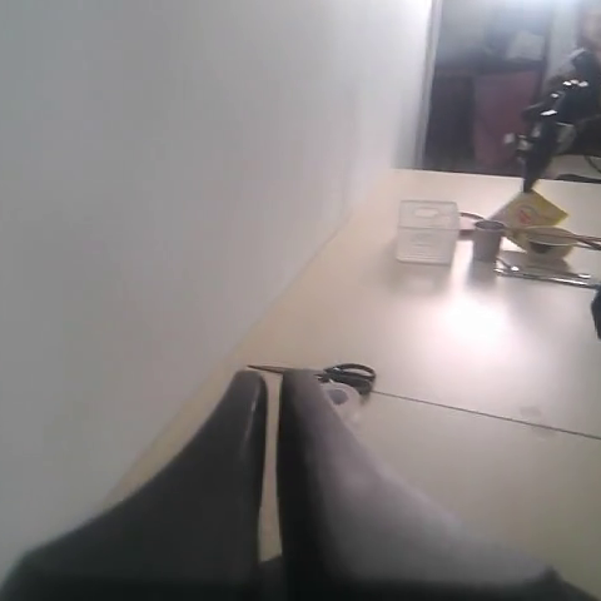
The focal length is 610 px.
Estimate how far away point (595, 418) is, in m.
0.836
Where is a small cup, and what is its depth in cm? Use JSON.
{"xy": [487, 234], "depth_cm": 129.1}
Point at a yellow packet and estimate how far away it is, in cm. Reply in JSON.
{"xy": [529, 209], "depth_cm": 134.0}
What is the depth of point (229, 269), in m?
0.899
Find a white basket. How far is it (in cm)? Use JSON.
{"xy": [428, 226], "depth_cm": 128.7}
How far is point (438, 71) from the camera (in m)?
2.186
